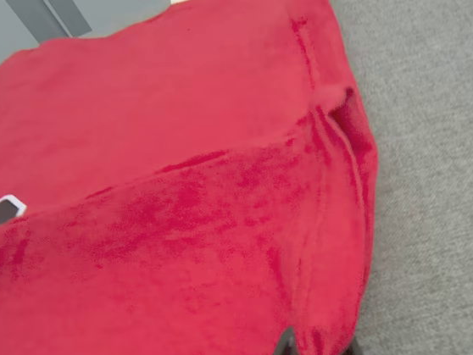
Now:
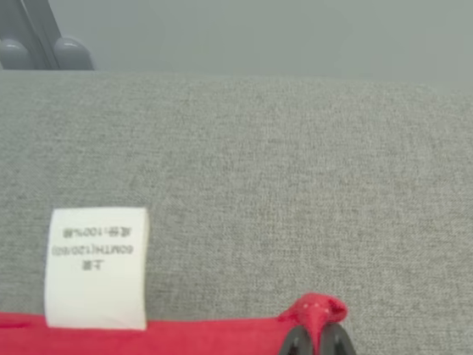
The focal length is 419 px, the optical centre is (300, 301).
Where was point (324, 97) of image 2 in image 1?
out of view
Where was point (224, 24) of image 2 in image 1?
out of view
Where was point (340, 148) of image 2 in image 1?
out of view
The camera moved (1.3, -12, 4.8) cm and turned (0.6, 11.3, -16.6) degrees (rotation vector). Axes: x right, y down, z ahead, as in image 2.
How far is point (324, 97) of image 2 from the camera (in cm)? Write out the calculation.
Match in image 1: out of view, so can't triangulate
Depth ≈ 22.5 cm
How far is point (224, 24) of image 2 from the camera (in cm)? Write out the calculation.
Match in image 1: out of view, so can't triangulate
Depth ≈ 48.0 cm
